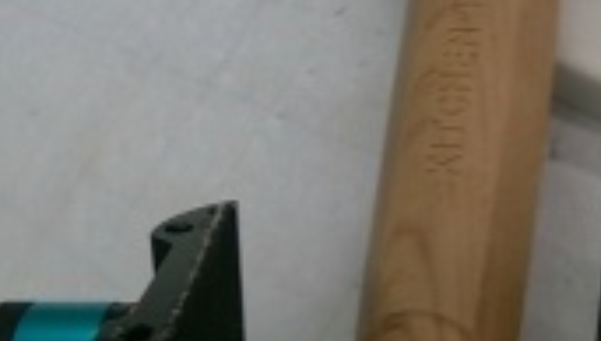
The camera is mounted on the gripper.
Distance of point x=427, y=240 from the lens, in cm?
10.0 cm

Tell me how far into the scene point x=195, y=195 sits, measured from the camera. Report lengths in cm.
16.2 cm

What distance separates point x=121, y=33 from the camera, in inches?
7.8 in

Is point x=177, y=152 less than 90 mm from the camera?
nope

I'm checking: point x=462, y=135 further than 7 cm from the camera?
yep

